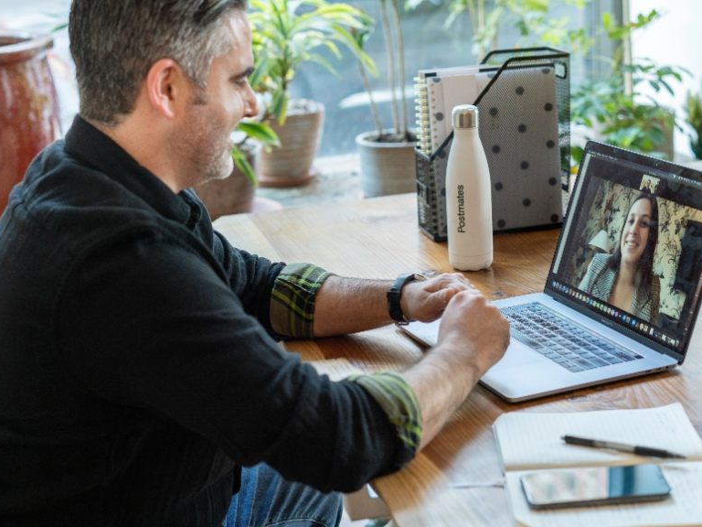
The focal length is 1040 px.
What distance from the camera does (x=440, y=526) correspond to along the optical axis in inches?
38.6

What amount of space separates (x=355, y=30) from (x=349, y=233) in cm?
161

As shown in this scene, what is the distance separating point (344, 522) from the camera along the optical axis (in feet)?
7.16

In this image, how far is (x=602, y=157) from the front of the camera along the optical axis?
1.45 m

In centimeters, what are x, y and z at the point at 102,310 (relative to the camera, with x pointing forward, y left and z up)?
(105, 25, -5)

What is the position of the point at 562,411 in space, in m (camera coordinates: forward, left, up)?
(1.19, -0.24, -0.17)

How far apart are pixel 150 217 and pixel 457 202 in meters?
0.69

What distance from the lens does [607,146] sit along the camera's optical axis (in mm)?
1446

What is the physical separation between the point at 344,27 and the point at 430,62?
385mm

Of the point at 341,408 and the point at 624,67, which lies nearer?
the point at 341,408

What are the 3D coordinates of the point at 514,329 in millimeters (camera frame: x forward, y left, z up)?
(1429, -223, -91)

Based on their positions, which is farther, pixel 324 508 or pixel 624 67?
pixel 624 67

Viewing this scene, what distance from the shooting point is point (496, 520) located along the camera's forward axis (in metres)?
0.98

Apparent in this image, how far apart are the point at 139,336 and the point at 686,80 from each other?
2.77m

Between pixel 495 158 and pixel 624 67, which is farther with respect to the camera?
pixel 624 67

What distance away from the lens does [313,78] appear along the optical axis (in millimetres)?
3616

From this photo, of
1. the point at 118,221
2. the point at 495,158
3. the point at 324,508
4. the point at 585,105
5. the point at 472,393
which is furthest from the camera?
the point at 585,105

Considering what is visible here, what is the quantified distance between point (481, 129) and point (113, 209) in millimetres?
899

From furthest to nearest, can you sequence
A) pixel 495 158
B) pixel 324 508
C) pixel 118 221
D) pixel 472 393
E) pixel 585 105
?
pixel 585 105 → pixel 495 158 → pixel 324 508 → pixel 472 393 → pixel 118 221

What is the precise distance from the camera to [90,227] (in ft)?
3.55

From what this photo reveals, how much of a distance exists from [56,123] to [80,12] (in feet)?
4.80

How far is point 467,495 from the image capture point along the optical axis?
3.39 ft

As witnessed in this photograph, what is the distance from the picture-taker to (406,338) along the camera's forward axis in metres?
1.47
